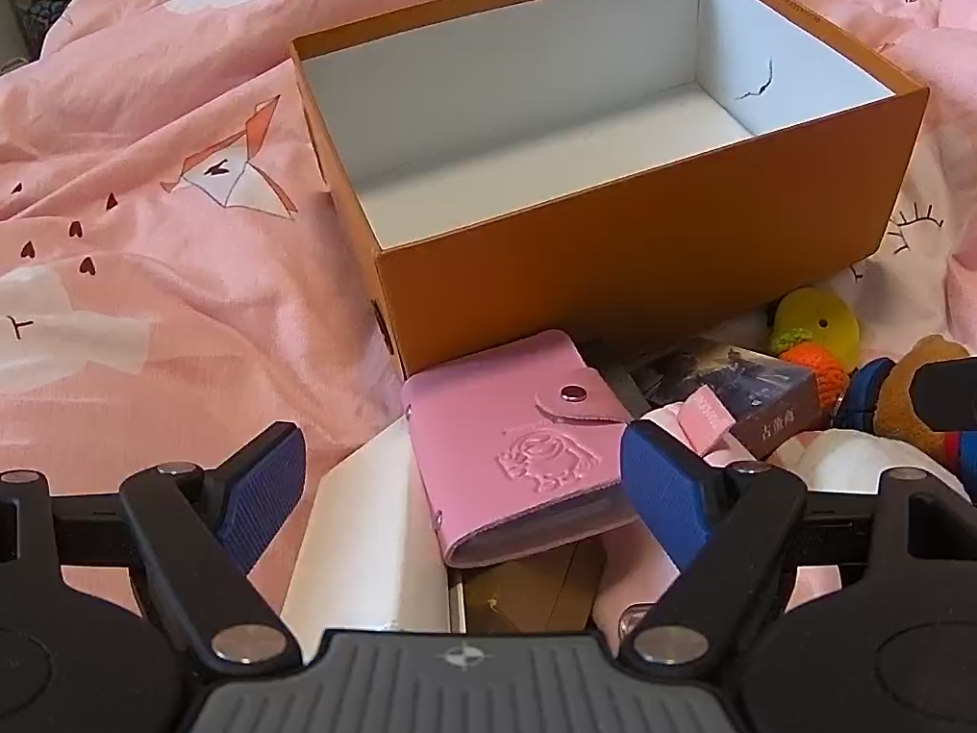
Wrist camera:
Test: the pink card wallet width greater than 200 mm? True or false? false
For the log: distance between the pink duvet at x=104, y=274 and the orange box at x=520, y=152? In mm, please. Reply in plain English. Estimated: 286 mm.
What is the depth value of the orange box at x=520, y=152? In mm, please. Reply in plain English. Somewhere near 494 mm.
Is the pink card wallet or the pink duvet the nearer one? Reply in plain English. The pink card wallet is closer to the camera.
